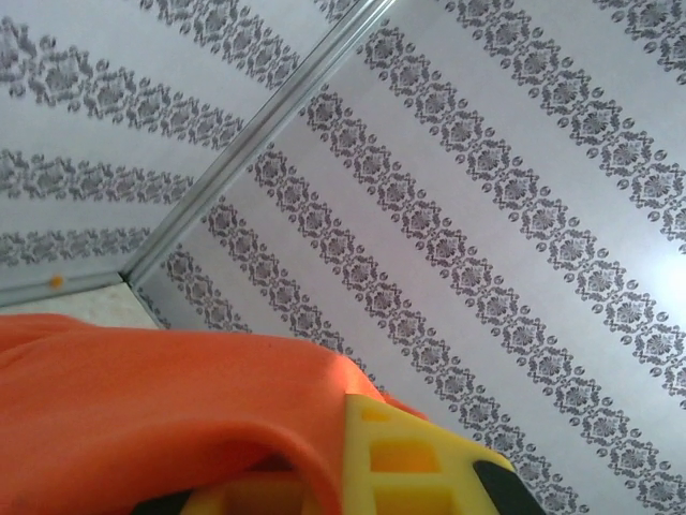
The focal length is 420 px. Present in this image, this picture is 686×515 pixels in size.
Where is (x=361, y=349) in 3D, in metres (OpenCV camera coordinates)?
(0.044, 0.151, 0.725)

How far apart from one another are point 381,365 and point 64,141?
55.3 cm

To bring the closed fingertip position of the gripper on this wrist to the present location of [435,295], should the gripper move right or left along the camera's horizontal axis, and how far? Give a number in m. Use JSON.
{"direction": "right", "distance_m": 0.159}

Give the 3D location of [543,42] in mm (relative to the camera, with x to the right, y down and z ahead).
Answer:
(294, -309, 589)

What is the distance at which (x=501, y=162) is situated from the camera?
0.625m

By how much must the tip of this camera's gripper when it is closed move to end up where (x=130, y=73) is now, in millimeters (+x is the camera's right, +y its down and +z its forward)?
(-228, -241, 368)

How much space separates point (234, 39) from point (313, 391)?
0.555 metres

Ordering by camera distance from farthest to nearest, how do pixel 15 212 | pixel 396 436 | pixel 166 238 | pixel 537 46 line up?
pixel 166 238, pixel 537 46, pixel 15 212, pixel 396 436

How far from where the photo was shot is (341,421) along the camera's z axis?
0.252 feet

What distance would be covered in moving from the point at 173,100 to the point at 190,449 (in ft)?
1.869

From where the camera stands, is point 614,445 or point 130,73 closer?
point 130,73

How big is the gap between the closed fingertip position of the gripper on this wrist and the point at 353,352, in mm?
649

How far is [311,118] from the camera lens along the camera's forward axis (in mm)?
703

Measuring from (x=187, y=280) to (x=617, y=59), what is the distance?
78.0cm

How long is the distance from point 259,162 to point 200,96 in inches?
7.25

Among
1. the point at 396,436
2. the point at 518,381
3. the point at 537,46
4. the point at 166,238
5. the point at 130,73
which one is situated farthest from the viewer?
the point at 166,238

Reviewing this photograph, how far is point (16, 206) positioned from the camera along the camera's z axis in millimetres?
503

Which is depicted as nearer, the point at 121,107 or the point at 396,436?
the point at 396,436

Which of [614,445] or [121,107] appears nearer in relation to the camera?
[121,107]

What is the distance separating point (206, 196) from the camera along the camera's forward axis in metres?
0.760

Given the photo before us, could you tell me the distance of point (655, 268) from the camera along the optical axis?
0.581 meters

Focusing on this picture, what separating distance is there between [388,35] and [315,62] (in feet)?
0.395

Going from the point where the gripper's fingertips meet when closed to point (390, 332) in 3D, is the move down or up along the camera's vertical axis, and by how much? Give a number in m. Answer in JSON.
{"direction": "down", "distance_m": 0.084}

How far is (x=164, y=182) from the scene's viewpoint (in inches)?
26.78

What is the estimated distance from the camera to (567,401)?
0.636 meters

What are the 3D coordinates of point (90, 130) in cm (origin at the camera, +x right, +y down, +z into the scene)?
(-28.6, -15.2, 48.7)

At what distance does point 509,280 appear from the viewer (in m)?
0.641
